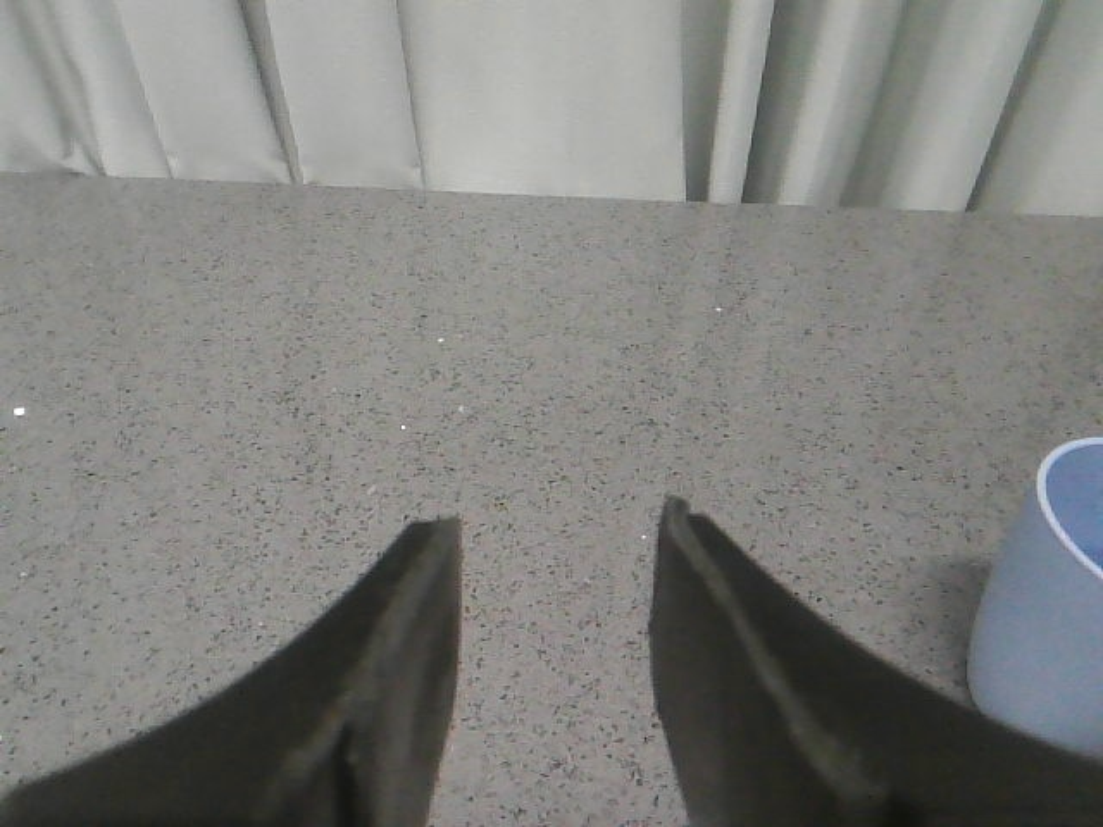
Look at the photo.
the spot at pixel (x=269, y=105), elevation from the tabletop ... 0.058 m
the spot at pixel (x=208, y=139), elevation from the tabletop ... 0.031 m
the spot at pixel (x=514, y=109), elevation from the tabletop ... 0.061 m
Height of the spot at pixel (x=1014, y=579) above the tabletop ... 0.073 m
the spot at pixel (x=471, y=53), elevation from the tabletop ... 0.096 m
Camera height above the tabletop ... 0.304 m
